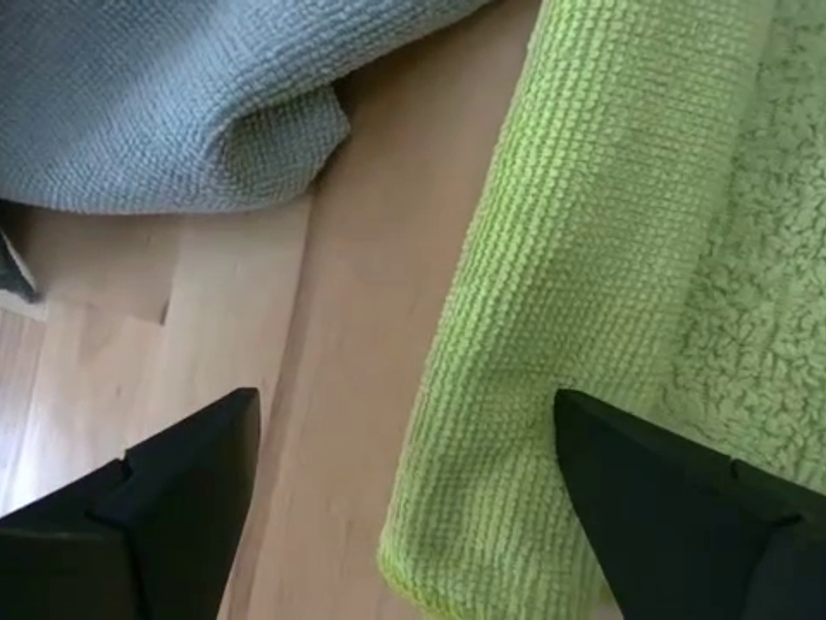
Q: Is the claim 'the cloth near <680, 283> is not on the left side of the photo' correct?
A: yes
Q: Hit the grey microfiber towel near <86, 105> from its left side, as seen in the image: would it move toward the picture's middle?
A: yes
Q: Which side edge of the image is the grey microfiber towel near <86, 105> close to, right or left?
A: left
